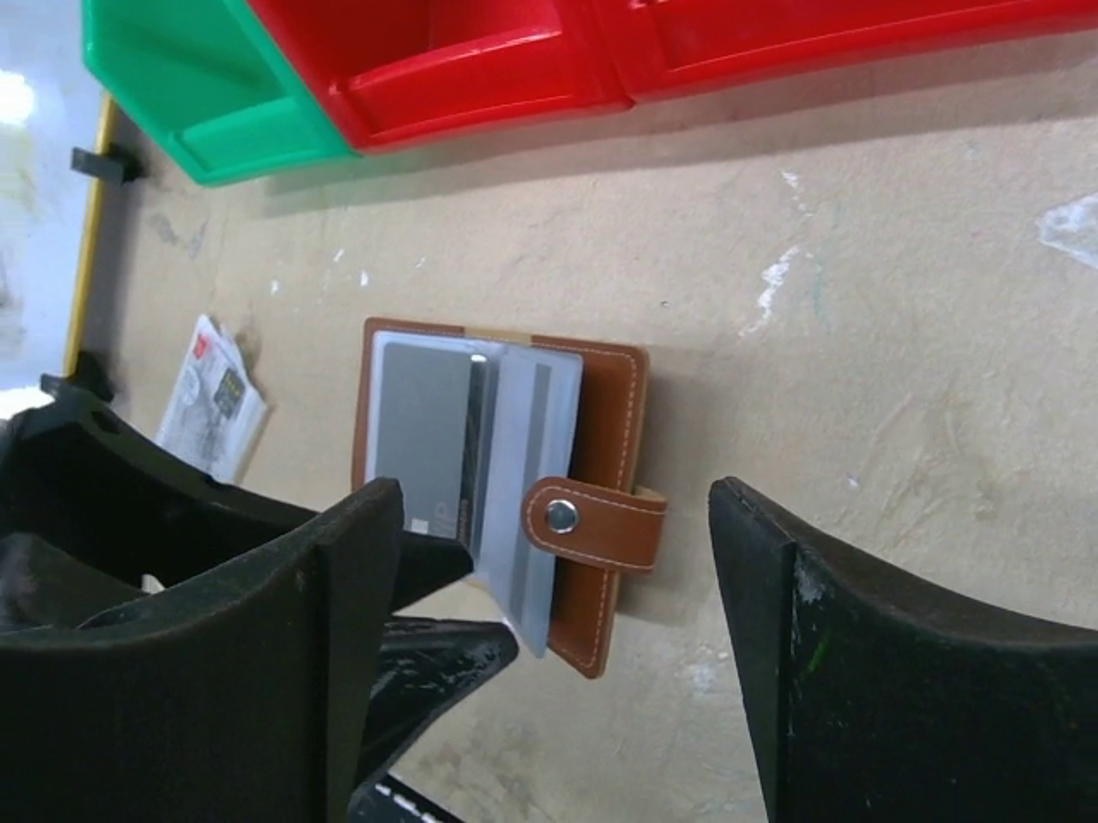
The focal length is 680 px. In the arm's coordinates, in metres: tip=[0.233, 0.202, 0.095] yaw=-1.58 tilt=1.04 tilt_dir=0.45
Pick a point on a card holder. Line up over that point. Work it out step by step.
Card holder: pixel (601, 523)
Spot straight below the gripper: (711, 467)
Offset right in the picture ~ -0.012 m
Offset up in the picture ~ -0.013 m
Picture right, in the arm's axes = (cos(yaw), sin(yaw)) = (cos(-1.58), sin(-1.58)) = (-0.009, -1.000)
Picture up, in the arm's axes = (-sin(yaw), cos(yaw)) = (1.000, -0.009)
Move = offset right * picture right + offset up * picture up = -0.012 * (-0.009, -1.000) + (-0.013) * (1.000, -0.009) = (-0.013, 0.012) m
Goal = tip + move = (0.233, 0.202) + (-0.013, 0.012) = (0.220, 0.214) m
Distance to move = sqrt((-0.013)**2 + 0.012**2) = 0.018 m
Lined up before moving (within 0.02 m)? 0.018 < 0.02, so yes
